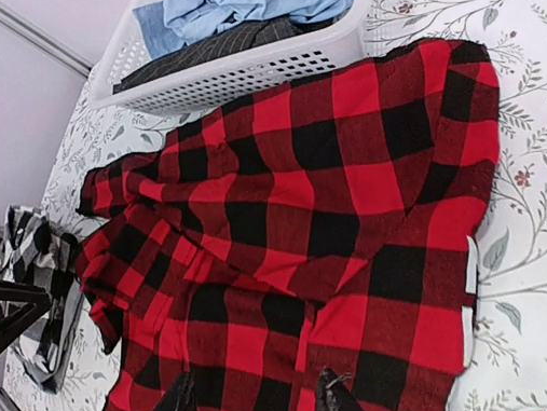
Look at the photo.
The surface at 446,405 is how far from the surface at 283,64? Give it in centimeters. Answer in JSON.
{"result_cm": 28.0}
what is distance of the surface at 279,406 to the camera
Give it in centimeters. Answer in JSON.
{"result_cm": 26.4}
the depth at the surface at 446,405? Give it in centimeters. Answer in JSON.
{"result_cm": 19.0}
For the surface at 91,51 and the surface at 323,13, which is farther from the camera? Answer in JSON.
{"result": "surface at 91,51"}
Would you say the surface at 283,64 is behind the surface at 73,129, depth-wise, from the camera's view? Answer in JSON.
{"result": false}
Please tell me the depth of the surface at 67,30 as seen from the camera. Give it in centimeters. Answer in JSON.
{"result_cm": 60.6}
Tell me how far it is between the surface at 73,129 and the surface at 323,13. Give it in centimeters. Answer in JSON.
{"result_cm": 52.4}
